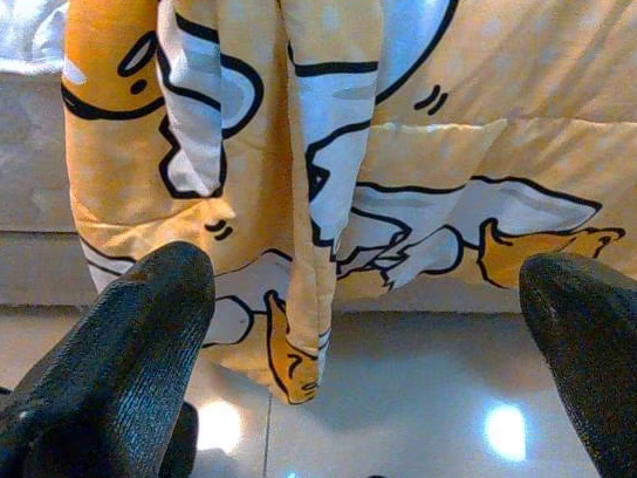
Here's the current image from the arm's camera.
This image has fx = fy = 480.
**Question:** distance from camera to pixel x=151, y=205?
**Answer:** 334 mm

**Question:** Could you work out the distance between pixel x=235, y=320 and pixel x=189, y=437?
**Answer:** 264 mm

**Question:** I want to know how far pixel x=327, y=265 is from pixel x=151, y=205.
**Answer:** 132 mm

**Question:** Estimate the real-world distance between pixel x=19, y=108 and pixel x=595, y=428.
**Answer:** 414 mm

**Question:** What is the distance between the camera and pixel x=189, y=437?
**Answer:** 662 mm

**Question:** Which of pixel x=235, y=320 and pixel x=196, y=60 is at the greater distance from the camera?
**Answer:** pixel x=235, y=320

